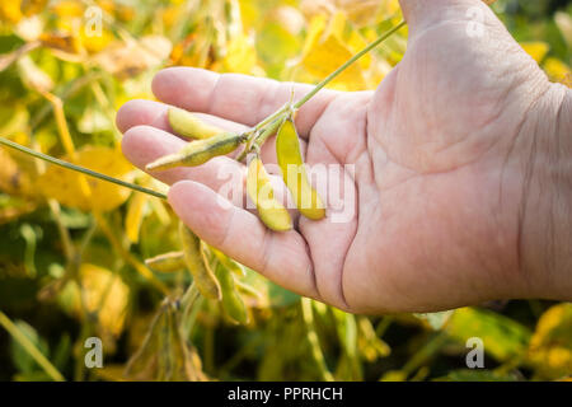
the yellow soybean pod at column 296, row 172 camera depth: 32.4 cm
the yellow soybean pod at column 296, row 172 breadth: 0.9 cm
